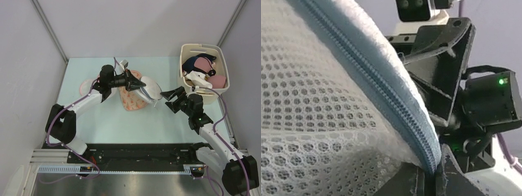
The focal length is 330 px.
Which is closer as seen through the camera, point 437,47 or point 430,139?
point 430,139

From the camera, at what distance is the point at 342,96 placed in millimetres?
132

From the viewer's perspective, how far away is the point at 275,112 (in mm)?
139

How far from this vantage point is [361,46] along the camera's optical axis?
0.104 metres

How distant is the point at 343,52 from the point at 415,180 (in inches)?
1.74

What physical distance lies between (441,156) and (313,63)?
2.51 inches

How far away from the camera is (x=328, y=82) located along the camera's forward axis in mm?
136

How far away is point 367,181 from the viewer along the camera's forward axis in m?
0.126

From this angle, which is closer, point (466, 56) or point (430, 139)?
point (430, 139)

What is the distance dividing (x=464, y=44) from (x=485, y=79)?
0.072 meters

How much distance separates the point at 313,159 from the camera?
12.1cm

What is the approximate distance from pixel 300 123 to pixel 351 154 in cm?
2.6

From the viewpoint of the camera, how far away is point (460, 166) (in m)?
0.417

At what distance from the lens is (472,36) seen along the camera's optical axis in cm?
31.3

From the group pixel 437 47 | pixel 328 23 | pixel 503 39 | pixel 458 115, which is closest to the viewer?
pixel 328 23

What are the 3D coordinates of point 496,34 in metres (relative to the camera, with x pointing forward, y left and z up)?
(0.682, -0.223, 0.135)

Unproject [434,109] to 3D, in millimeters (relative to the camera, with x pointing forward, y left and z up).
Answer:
(276, -37, -10)

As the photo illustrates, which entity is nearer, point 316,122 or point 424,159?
point 424,159

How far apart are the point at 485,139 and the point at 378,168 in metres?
0.310

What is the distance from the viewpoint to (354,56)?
0.339 feet

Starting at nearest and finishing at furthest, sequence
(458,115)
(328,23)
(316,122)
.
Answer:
(328,23)
(316,122)
(458,115)

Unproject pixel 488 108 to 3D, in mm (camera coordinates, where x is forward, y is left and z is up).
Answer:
(346, -105, -11)

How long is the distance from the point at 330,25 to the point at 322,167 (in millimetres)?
51
